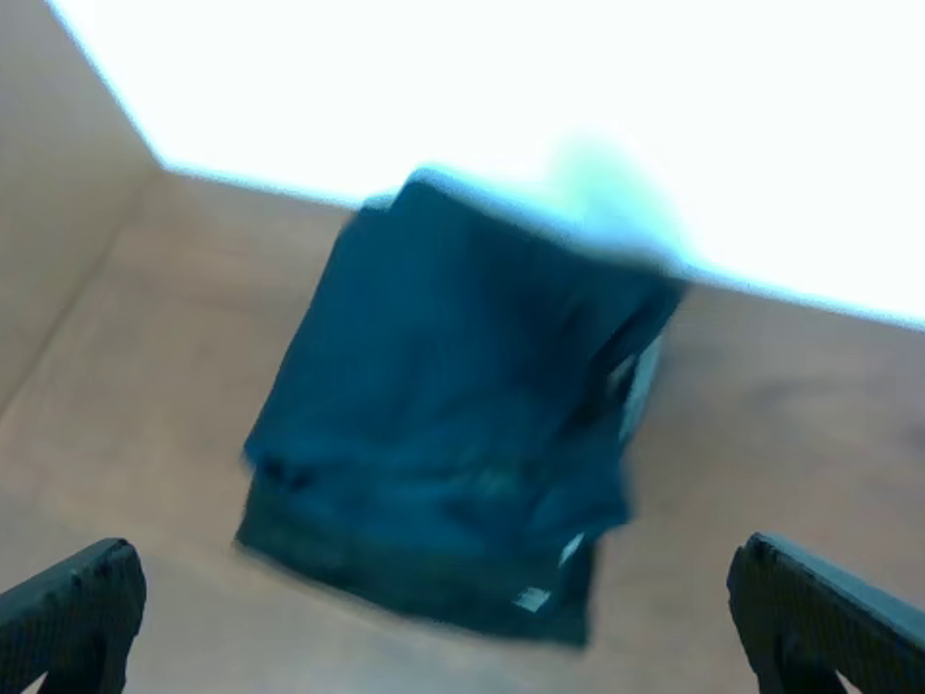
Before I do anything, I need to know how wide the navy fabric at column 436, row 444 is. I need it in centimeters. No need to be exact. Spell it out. Twenty-five centimetres
